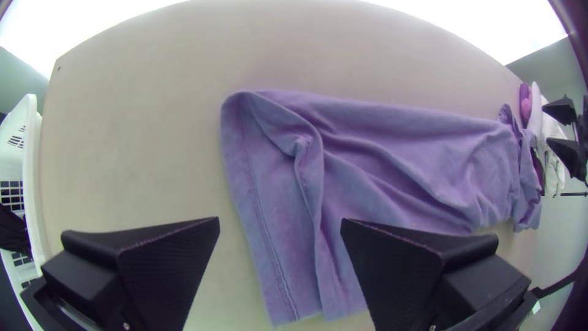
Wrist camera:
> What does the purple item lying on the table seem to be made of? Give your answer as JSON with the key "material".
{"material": "fabric"}
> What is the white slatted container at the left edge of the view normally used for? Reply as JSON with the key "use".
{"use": "holding or carrying things such as laundry"}
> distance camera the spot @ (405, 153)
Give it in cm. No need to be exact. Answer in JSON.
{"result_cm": 16}
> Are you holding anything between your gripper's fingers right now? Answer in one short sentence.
No, the gripper's fingers are apart with nothing held between them.
